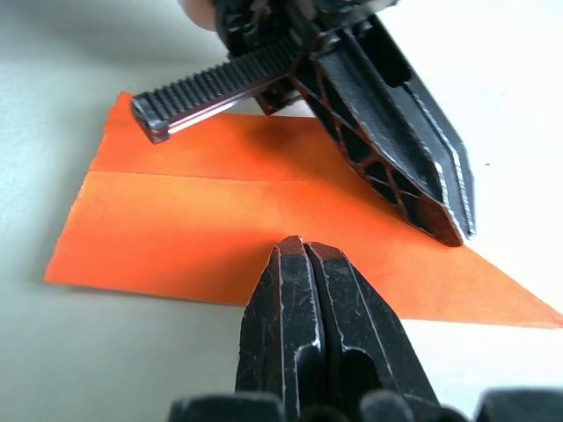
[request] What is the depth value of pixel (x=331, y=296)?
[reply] 0.067 m.
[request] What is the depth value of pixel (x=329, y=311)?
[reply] 0.065 m.
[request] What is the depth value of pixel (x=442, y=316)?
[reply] 0.098 m.
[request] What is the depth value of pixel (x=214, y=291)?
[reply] 0.097 m.
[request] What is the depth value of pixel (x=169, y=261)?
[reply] 0.101 m.
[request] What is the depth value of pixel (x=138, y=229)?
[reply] 0.106 m.
